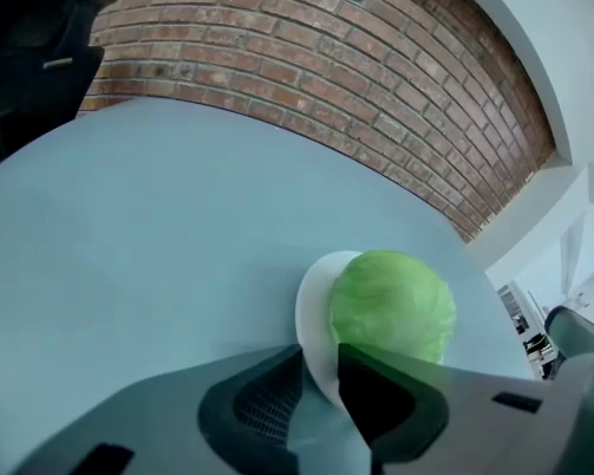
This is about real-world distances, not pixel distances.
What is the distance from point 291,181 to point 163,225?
18.1cm

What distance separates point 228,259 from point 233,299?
35mm

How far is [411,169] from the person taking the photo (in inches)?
20.92

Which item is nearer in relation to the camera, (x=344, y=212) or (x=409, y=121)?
(x=344, y=212)

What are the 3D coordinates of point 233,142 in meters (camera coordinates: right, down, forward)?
(-0.116, -0.172, 0.304)

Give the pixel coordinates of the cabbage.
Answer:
(393, 307)

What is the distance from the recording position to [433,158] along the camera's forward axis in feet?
1.616

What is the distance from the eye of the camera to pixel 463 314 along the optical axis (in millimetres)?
191

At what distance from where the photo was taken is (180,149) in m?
0.233

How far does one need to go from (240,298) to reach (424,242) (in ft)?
1.178

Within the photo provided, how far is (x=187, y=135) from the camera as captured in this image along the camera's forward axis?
27.3 cm

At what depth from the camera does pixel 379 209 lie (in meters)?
0.328

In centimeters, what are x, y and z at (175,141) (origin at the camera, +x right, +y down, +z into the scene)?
(-19.4, -15.5, 24.7)

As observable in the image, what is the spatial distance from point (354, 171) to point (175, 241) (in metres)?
0.430

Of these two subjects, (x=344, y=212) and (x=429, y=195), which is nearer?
(x=344, y=212)

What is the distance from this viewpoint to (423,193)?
58.0cm

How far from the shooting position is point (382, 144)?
19.52 inches

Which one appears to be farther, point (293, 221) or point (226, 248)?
point (293, 221)
